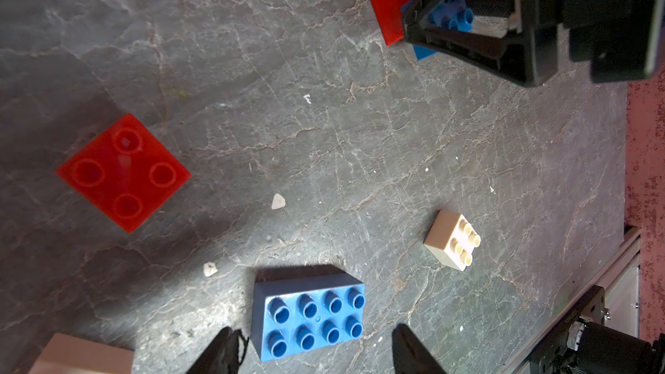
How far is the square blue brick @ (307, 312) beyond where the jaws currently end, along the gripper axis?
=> Roughly 3.7 cm ahead of the tips.
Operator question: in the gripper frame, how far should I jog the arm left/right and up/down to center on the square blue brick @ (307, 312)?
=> Move 0.4 cm to the left and 3.2 cm down.
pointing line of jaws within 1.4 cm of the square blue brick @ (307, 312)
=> No
